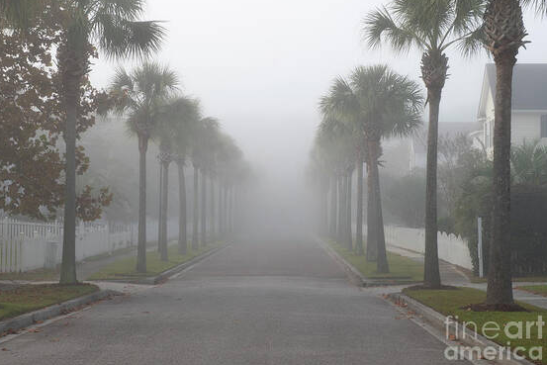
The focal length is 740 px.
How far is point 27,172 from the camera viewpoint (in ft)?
69.2

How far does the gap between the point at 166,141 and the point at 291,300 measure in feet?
65.9

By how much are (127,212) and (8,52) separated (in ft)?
128

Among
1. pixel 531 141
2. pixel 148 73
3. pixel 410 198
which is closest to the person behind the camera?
pixel 148 73

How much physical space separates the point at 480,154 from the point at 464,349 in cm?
3713

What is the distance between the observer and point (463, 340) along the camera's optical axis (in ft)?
36.8

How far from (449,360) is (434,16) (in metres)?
10.8

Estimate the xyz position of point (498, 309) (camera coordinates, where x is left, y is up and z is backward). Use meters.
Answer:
(-4.11, -2.32, -13.64)

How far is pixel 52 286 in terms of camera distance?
19.4 m

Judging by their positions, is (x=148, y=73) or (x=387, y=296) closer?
(x=387, y=296)

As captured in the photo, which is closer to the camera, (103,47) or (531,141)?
(103,47)

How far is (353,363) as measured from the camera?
9178 millimetres

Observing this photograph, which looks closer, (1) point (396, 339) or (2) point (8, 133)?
(1) point (396, 339)

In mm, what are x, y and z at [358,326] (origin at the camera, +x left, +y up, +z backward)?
(-1452, -2466, -12720)

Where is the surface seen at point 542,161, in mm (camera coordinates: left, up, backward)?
(-10896, 841, -30241)

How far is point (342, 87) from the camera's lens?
3133cm

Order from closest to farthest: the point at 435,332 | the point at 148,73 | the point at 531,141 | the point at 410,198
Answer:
the point at 435,332
the point at 148,73
the point at 531,141
the point at 410,198

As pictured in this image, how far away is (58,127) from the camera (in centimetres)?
2231

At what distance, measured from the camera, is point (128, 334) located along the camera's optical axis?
11.6 metres

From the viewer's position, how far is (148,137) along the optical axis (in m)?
29.7

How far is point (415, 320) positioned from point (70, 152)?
10.8 m

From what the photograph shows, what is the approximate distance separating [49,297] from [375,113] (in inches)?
690

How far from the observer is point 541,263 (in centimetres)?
2487
